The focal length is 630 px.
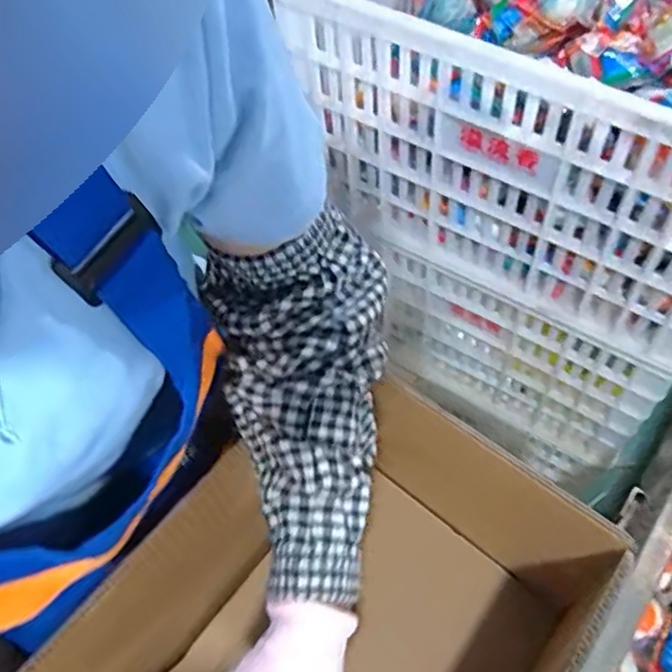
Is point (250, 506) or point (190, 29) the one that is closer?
point (190, 29)

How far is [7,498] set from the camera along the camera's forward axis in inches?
10.13

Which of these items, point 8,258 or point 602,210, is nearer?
point 8,258

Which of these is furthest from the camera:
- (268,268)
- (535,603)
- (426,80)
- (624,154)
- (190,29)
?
(535,603)

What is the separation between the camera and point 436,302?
2.434 ft

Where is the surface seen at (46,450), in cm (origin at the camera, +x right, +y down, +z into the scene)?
(-10.7, 4.2, 25.6)

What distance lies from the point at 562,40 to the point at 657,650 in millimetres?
557

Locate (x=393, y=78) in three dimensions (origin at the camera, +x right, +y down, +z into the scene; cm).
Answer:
(5.1, -22.3, 53.0)

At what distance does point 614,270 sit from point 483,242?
13.7 centimetres

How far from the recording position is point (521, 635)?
0.565 meters

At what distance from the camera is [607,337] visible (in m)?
0.605

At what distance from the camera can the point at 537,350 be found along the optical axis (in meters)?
0.698

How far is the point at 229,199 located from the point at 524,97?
311mm

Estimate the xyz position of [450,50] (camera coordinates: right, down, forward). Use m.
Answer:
(0.090, -0.221, 0.469)

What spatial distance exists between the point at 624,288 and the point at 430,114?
0.795 feet

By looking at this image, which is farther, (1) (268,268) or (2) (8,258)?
(1) (268,268)

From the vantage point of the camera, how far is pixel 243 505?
1.741ft

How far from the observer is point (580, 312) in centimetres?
61.2

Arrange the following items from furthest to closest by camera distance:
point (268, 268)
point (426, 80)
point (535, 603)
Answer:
1. point (535, 603)
2. point (426, 80)
3. point (268, 268)

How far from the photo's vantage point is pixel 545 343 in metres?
0.677

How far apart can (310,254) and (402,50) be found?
24.7cm

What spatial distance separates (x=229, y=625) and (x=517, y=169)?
0.467m

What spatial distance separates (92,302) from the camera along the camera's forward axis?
243mm
